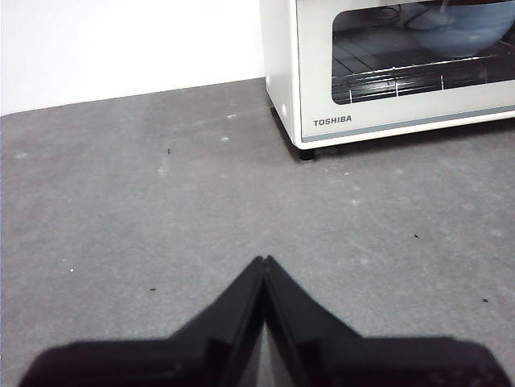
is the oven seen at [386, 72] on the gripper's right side yes
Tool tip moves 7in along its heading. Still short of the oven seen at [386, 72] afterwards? yes
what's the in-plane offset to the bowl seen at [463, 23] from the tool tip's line right by 7.7in, up by 4.0in
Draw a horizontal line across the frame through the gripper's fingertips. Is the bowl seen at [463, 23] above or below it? above
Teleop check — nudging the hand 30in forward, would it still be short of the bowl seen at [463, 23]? no
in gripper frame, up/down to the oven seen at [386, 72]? up by 2.2in
